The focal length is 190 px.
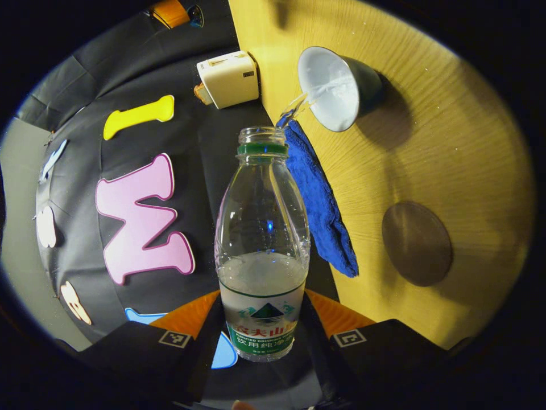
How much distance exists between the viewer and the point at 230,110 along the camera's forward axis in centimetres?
48.7

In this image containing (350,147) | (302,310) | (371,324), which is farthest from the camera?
(350,147)

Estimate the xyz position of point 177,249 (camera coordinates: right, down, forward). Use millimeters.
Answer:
(-217, 115, 365)

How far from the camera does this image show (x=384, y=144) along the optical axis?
12.7cm

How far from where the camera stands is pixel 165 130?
41.7 cm

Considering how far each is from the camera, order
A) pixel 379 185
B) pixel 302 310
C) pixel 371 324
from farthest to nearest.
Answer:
pixel 379 185 → pixel 302 310 → pixel 371 324

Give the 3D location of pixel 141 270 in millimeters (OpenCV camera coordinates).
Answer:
(-322, 184, 337)

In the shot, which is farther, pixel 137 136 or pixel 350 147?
pixel 137 136

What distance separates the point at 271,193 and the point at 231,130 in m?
0.451

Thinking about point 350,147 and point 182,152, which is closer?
point 350,147

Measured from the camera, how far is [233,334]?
0.109 metres

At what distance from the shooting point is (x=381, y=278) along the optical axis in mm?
192

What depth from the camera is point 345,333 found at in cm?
6.9

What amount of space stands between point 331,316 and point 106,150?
0.697 meters

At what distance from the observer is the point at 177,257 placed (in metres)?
0.361

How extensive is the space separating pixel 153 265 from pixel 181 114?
501 mm

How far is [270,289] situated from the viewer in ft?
0.319

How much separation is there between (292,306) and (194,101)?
0.651 metres

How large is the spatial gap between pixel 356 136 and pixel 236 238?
0.160 metres

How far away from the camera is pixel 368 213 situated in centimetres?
19.4

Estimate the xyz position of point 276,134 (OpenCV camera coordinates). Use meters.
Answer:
(0.002, -0.046, 0.098)

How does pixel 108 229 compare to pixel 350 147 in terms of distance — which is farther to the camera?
pixel 108 229

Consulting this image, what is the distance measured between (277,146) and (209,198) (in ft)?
1.155
